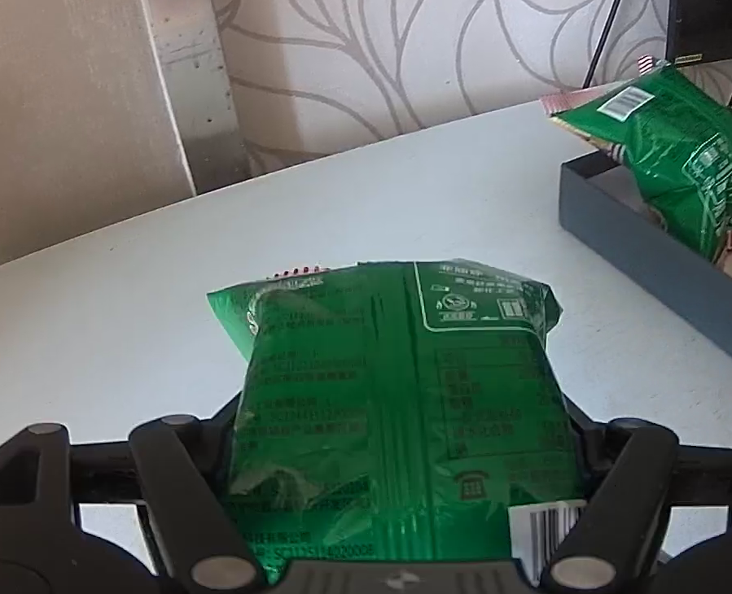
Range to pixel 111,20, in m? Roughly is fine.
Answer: About 0.40 meters
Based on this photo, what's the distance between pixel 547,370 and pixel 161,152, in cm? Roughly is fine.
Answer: About 44 centimeters
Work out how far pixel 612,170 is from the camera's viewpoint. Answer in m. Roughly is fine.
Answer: About 0.34 meters
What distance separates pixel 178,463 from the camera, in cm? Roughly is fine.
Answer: About 9 centimeters
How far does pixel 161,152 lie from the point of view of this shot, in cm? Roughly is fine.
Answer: About 48 centimeters
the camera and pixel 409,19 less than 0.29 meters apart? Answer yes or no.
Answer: No
